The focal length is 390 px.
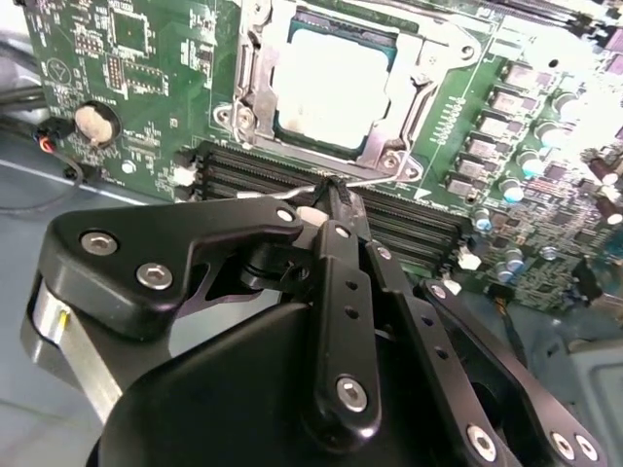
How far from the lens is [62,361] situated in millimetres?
79

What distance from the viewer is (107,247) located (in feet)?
0.242

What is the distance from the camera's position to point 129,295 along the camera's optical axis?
67 millimetres

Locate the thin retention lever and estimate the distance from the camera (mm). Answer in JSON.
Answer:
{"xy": [371, 182], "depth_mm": 192}

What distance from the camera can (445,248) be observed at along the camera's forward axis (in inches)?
8.09

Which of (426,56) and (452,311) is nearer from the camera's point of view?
(452,311)

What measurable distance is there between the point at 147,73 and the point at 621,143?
0.211 meters

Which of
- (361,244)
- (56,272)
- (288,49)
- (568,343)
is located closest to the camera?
(56,272)

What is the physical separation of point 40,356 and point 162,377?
0.127 ft

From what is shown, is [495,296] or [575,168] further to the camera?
[495,296]

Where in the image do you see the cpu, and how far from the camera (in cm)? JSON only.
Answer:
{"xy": [326, 83], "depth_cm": 15.9}

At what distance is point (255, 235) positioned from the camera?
0.103m

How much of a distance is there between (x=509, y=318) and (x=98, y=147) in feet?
0.799

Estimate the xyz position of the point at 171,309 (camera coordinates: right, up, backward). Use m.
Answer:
(-0.026, -0.015, -0.071)

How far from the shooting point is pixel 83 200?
0.711ft

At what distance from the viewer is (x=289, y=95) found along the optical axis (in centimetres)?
16.5

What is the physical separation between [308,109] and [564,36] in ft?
0.327

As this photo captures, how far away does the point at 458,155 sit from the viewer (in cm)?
17.5

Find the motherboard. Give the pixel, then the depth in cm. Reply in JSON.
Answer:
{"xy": [117, 58], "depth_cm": 17.9}

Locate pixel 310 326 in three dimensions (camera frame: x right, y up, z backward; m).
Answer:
(0.000, -0.021, -0.084)
